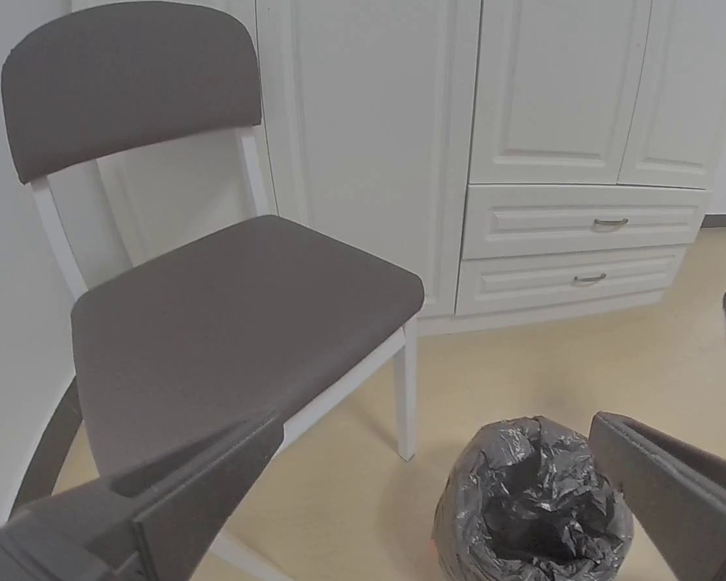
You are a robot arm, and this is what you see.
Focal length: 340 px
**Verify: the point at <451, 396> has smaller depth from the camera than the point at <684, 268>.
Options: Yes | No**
Yes

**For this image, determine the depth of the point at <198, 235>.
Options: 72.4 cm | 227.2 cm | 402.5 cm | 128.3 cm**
72.4 cm

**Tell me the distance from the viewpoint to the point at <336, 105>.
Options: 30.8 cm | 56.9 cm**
56.9 cm

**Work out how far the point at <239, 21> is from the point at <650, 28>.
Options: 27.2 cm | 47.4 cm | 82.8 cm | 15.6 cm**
82.8 cm

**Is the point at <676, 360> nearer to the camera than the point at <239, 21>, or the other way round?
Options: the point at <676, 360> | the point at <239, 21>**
the point at <239, 21>

